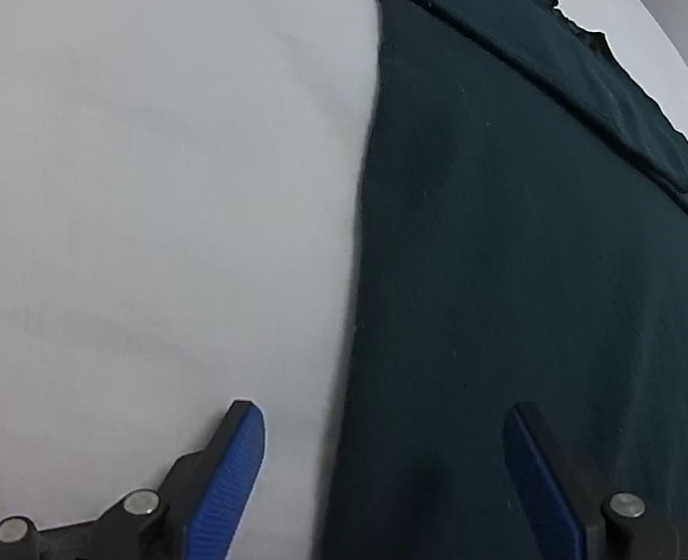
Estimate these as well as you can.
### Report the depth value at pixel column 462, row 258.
Somewhere near 178 millimetres.

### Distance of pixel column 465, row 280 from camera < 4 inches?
No.

